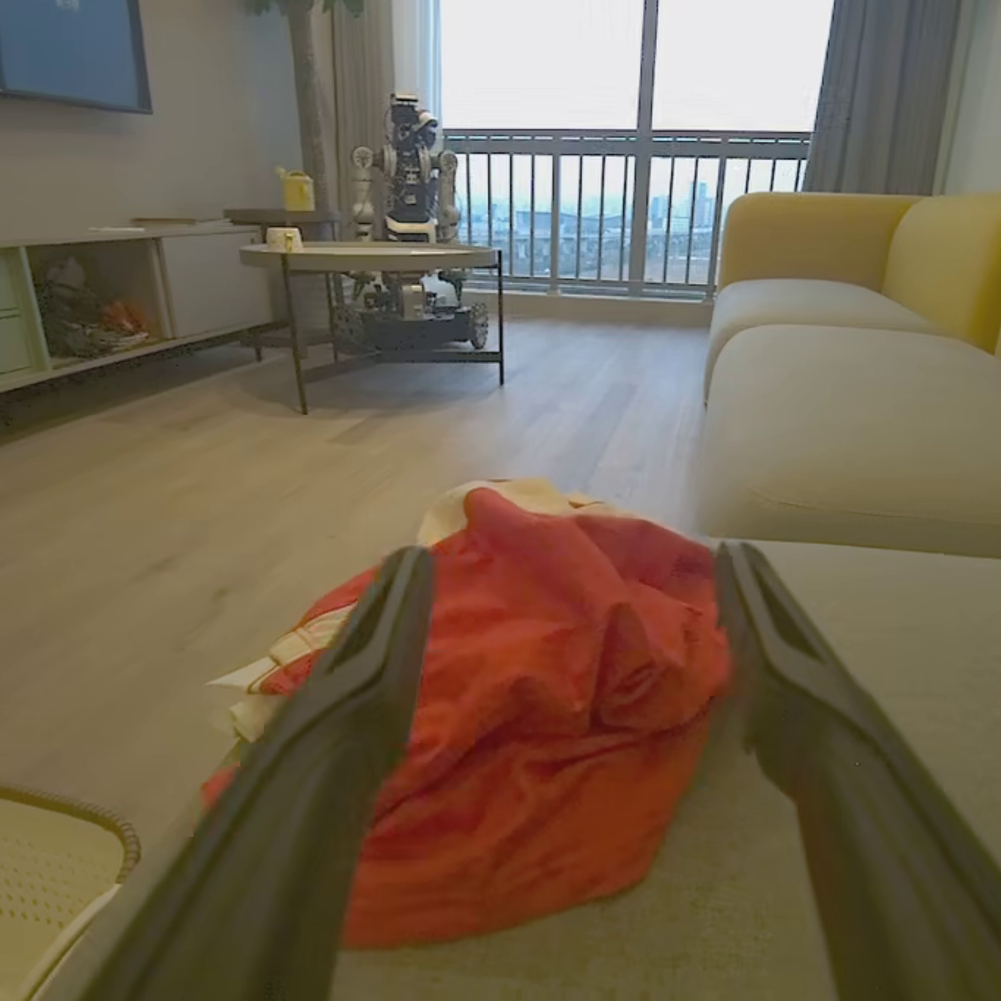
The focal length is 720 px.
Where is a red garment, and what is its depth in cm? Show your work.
Location: (578, 661)
Opposite edges: (505, 927), (602, 516)
Span in pixels = sqrt((602 - 505)**2 + (927 - 516)**2) = 422 px
Actual span ~ 15.6 cm
Distance = focal length * actual span / span in pixels = 720 * 15.6 / 422 = 26.6 cm
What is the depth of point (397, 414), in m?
2.20
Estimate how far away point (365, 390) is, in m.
2.46
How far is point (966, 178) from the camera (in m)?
2.85
